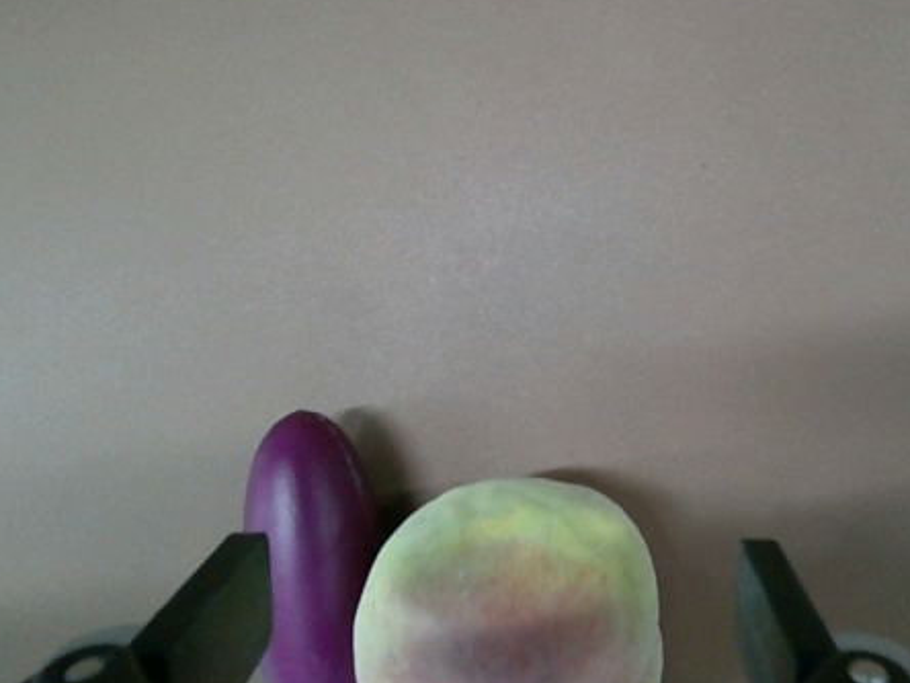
### Align with the purple eggplant: left or right? Reply in plain English.
Going by the photo, left.

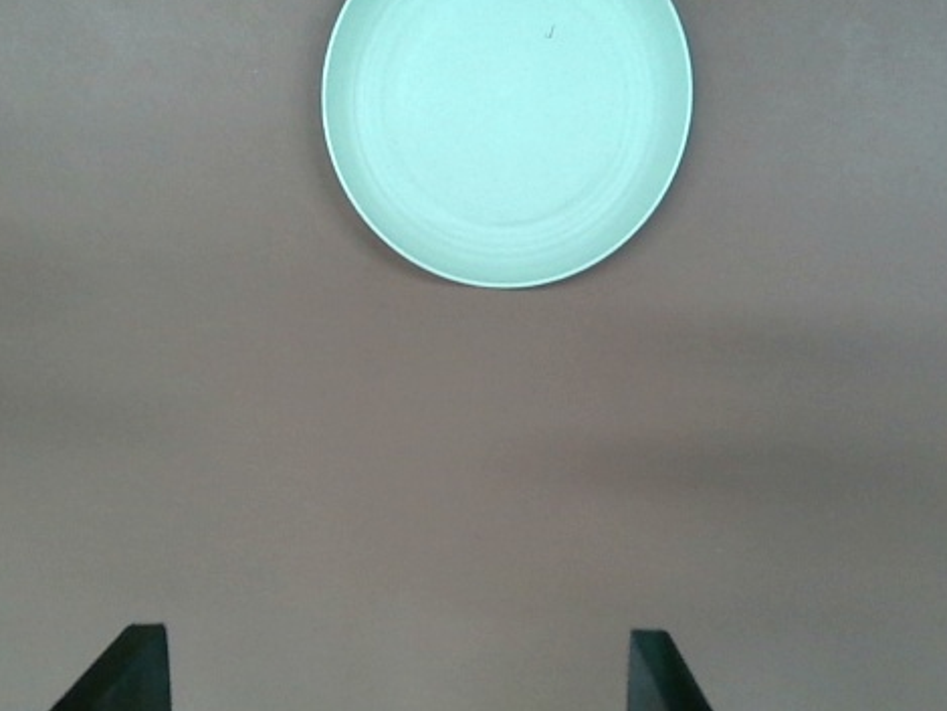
### Align with the mint green plate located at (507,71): left or right? Reply in plain English.
Going by the photo, right.

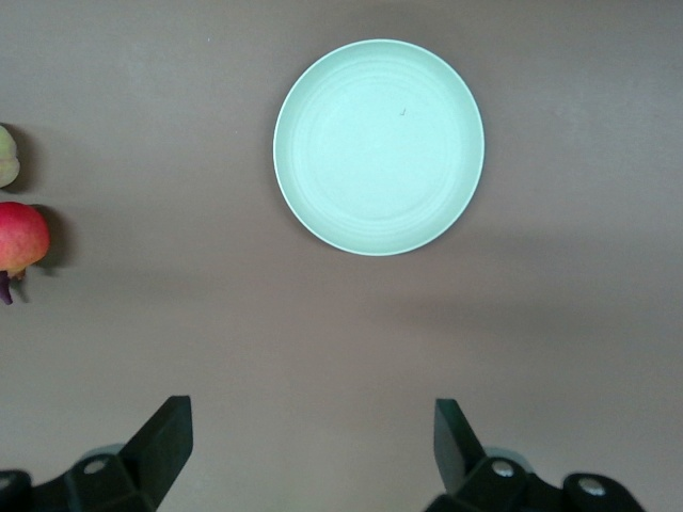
### Align with the mint green plate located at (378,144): left or right? Reply in plain English.
Going by the photo, right.

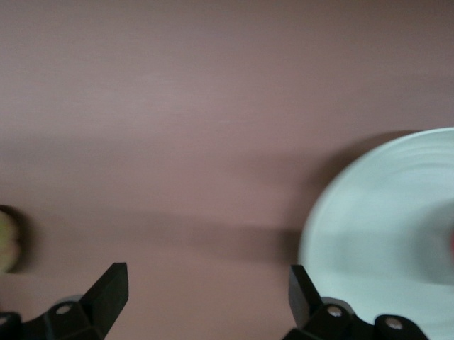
### Align with the mint green plate located at (376,251): left or right? Reply in plain English.
Going by the photo, right.

